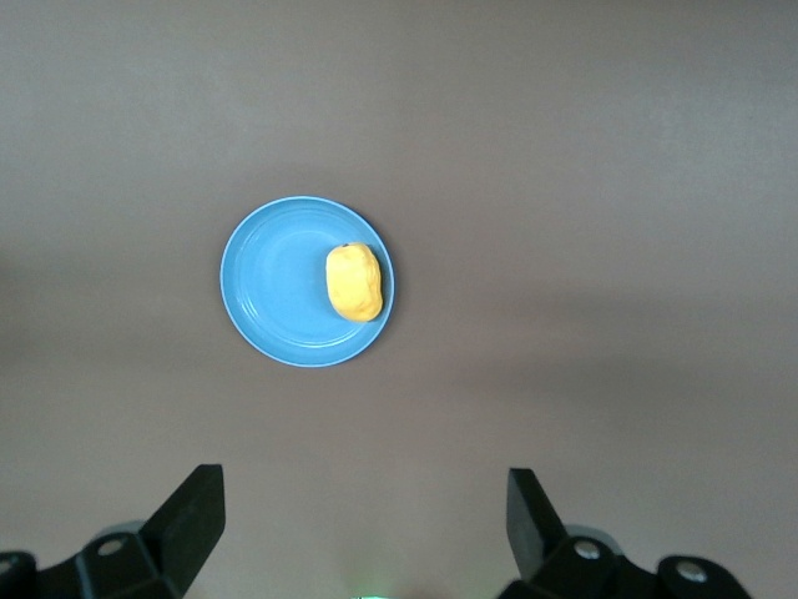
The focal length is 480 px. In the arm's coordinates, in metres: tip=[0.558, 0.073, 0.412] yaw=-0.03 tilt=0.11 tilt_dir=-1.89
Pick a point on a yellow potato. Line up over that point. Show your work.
Yellow potato: pixel (353, 267)
Spot straight below the gripper: (400, 276)
Error right in the picture ≈ -0.049 m
Error up in the picture ≈ 0.018 m
Picture right, in the arm's axes = (cos(yaw), sin(yaw)) = (cos(-0.03), sin(-0.03)) = (1.000, -0.030)
Picture up, in the arm's axes = (-sin(yaw), cos(yaw)) = (0.030, 1.000)
Move = error right × picture right + error up × picture up = -0.049 × (1.000, -0.030) + 0.018 × (0.030, 1.000) = (-0.048, 0.019) m
Target = tip + move = (0.558, 0.073) + (-0.048, 0.019) = (0.510, 0.092) m
Distance to move = √((-0.048)² + 0.019²) = 0.052 m
Already lined up (within 0.02 m)? 0.052 ≥ 0.02, so no
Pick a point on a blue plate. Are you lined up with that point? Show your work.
Blue plate: pixel (278, 306)
Spot straight below the gripper: (400, 276)
Error right in the picture ≈ -0.144 m
Error up in the picture ≈ -0.034 m
Picture right, in the arm's axes = (cos(yaw), sin(yaw)) = (cos(-0.03), sin(-0.03)) = (1.000, -0.030)
Picture up, in the arm's axes = (-sin(yaw), cos(yaw)) = (0.030, 1.000)
Move = error right × picture right + error up × picture up = -0.144 × (1.000, -0.030) + (-0.034) × (0.030, 1.000) = (-0.145, -0.030) m
Target = tip + move = (0.558, 0.073) + (-0.145, -0.030) = (0.413, 0.043) m
Distance to move = √((-0.145)² + (-0.030)²) = 0.148 m
Lined up (within 0.02 m)? 0.148 ≥ 0.02, so no
